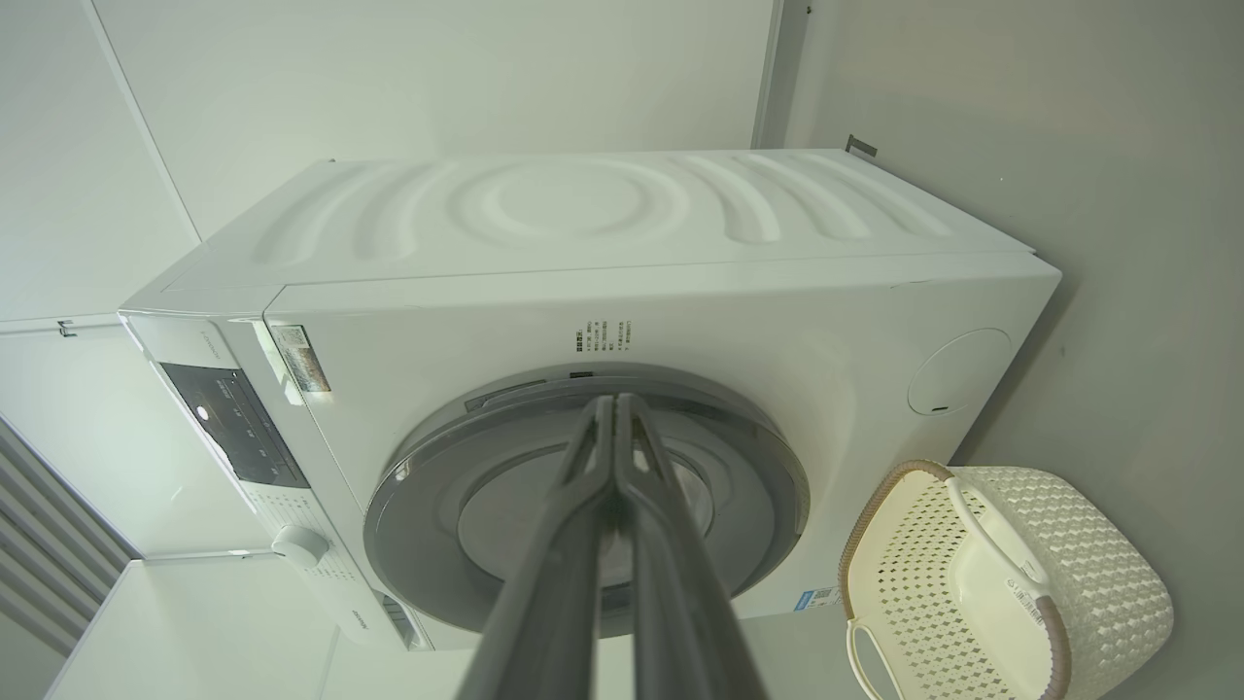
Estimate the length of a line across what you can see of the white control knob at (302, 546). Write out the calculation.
Physical size ~ 4.9 cm
Edge pixels: (279, 533), (321, 557)
Apparent size = sqrt((321 - 279)**2 + (557 - 533)**2) = 48 px
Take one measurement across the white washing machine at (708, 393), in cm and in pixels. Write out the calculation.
Physical size ~ 74.4 cm
Edge pixels: (185, 412), (995, 384)
Apparent size = sqrt((995 - 185)**2 + (412 - 384)**2) = 810 px
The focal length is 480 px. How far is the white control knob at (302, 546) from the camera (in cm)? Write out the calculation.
Distance from the camera = focal length * physical size / apparent size = 480 * 4.9 / 48 = 49.0 cm
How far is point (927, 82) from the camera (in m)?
0.593
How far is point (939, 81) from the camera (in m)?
0.575
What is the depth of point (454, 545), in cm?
52.9
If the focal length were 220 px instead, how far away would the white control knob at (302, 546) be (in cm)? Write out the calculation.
Distance from the camera = focal length * physical size / apparent size = 220 * 4.9 / 48 = 22.5 cm
